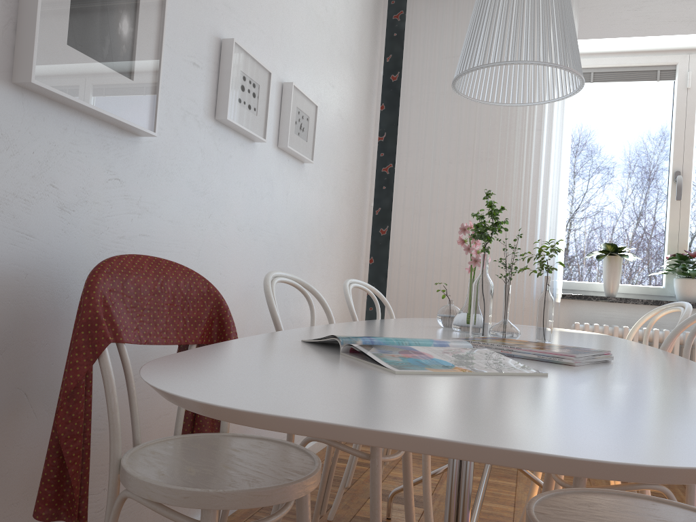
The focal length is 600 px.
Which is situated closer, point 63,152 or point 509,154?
point 63,152

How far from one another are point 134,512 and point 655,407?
1.50 meters

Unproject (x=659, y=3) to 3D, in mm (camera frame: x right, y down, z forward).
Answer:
(1788, -1536, 3457)

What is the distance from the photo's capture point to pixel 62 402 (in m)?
1.16

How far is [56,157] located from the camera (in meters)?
1.36

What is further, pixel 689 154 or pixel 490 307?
pixel 689 154

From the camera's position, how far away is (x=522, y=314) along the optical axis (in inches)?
139

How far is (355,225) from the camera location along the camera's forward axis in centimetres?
365

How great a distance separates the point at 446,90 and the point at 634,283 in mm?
1647

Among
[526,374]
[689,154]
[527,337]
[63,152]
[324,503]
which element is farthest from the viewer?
[689,154]

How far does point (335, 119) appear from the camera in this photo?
317 cm

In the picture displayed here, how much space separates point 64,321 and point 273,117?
1.32 meters

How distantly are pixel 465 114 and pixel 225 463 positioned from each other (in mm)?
2967

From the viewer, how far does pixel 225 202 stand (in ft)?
6.95

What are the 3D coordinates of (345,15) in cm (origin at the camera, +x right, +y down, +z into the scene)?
(-1, -137, 322)

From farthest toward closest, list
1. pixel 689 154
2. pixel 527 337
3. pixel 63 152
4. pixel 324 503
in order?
pixel 689 154 → pixel 324 503 → pixel 527 337 → pixel 63 152

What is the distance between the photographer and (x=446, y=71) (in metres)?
3.71

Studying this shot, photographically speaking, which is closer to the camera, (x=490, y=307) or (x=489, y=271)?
(x=490, y=307)

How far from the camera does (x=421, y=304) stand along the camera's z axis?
3.73 metres

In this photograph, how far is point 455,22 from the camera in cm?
375

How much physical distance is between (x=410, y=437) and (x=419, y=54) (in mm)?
3632

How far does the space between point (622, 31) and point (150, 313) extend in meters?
3.32

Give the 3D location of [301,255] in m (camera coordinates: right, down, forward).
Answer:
(-0.22, -0.08, 2.83)
